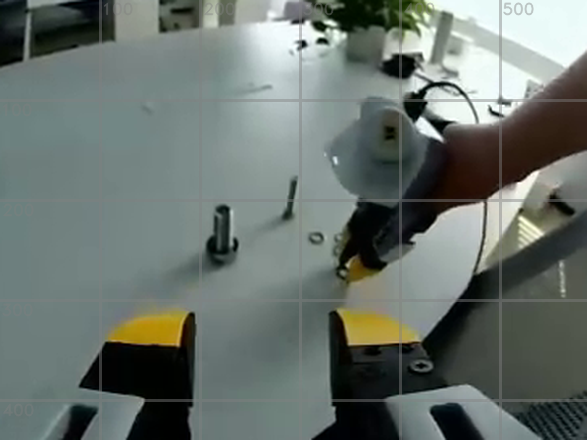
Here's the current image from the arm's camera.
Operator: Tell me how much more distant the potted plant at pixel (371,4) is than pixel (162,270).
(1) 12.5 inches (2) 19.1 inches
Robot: 2
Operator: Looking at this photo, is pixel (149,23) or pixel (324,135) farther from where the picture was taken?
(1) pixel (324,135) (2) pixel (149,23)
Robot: 2
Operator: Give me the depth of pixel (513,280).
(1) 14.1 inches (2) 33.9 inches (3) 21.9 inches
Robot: 1
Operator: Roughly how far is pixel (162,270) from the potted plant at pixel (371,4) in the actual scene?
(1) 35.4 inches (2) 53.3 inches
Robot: 1
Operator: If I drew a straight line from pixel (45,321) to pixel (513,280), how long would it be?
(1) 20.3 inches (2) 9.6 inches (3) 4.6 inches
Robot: 1
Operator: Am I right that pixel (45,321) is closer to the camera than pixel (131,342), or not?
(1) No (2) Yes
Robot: 1
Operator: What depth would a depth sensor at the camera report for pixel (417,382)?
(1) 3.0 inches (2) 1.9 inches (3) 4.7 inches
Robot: 1
